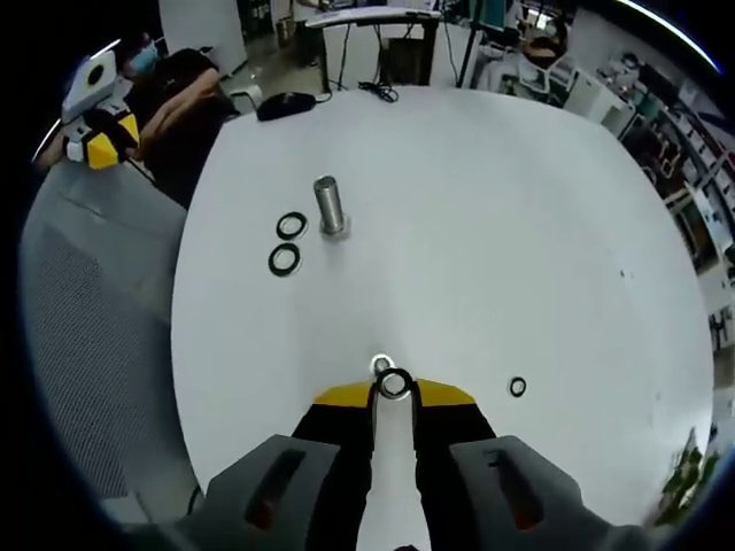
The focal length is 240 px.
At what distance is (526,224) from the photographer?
25.5 cm

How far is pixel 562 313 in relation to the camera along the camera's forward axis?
210mm

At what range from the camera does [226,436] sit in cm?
15.1

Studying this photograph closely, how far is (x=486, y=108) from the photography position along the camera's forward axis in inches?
14.91

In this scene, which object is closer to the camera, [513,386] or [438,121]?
[513,386]

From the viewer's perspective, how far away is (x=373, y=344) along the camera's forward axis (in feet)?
0.642

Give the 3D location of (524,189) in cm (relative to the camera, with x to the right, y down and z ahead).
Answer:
(19.1, -11.6, 28.0)

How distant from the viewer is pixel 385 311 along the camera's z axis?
208 mm

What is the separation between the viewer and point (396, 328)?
202 mm

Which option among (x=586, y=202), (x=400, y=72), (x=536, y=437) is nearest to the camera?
(x=536, y=437)

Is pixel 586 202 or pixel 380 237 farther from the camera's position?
pixel 586 202

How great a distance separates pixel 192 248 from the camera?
23.0cm

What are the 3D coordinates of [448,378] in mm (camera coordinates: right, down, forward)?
(53, 86, 185)

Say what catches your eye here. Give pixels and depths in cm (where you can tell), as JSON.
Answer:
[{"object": "white tabletop", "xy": [481, 230], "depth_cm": 24.6}, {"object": "short stud", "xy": [383, 365]}]

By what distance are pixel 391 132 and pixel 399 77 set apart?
2.018m

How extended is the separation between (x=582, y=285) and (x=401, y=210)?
9.43 inches

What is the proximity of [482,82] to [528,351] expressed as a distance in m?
2.191

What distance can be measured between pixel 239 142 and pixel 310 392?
39.5 cm
